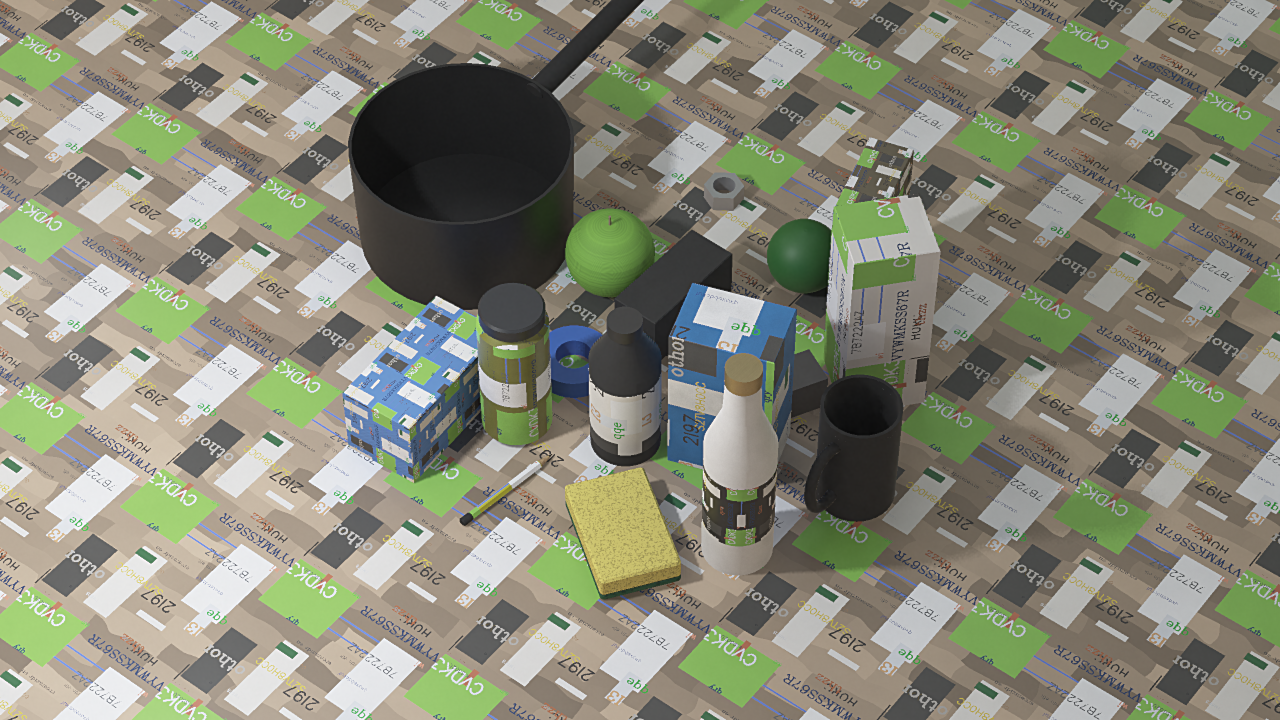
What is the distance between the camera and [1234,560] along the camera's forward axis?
101.23 inches

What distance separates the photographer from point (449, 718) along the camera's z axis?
247.0 centimetres

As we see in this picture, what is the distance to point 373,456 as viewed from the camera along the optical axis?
8.645 ft

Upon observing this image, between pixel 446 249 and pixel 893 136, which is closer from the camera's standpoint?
pixel 446 249

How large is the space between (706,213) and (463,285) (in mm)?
249

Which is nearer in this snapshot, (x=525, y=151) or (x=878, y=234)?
(x=878, y=234)

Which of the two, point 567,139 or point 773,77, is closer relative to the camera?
point 567,139

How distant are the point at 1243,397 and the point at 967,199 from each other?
1.070ft

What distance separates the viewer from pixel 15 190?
284.8 centimetres

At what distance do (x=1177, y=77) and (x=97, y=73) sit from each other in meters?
1.031

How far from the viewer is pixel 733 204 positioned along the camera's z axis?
111.19 inches

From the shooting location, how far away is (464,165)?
2.863m

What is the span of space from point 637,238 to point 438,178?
0.772 feet

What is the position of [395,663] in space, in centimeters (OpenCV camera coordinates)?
(-19.8, 24.6, 250.4)

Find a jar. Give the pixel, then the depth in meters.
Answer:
[514,364], 2.563 meters

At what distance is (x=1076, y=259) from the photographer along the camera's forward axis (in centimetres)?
279.1

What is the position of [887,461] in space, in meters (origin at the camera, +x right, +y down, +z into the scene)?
(0.204, 0.084, 2.549)

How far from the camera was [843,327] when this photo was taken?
2.607 meters
